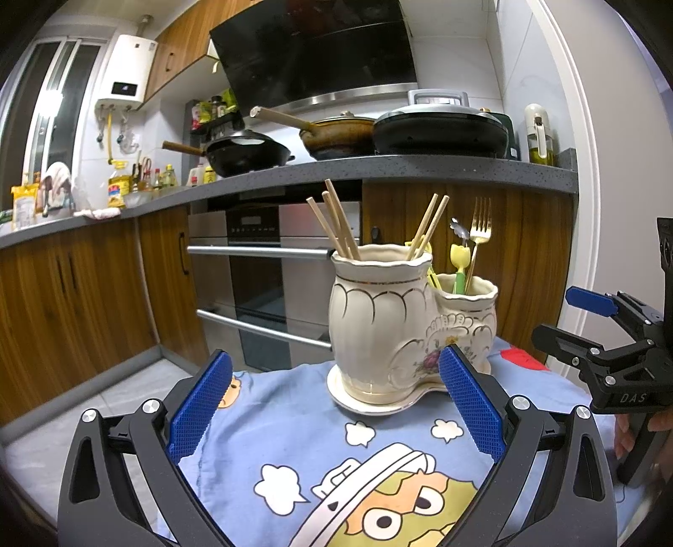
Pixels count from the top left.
Out of the surface at column 270, row 292 and the surface at column 443, row 324, closest to the camera is the surface at column 443, row 324.
Along the camera's viewing axis, the surface at column 225, row 330 is 78.4 cm out.
From where the picture was taken, the oven located at column 269, row 274 is about 64.4 cm away.
The depth gap between the surface at column 391, row 322 and the farther surface at column 446, row 175 is 21.4 cm.
The surface at column 130, row 284 sits 92.2 cm from the camera.
The estimated depth of the surface at column 349, row 274 from the camera is 19.5 cm.
As the crow flies, the oven located at column 269, row 274 to the surface at column 443, row 324 is 51.1 cm.
distance from the surface at column 446, row 175 to the surface at column 225, row 330 is roughly 76.2 cm
